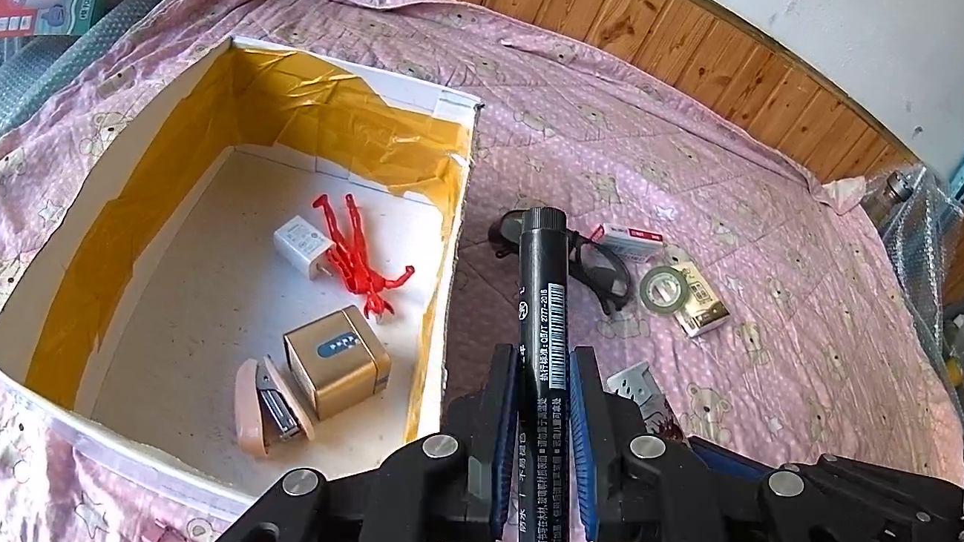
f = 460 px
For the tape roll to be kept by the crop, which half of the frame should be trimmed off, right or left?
Left
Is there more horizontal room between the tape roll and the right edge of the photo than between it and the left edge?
No
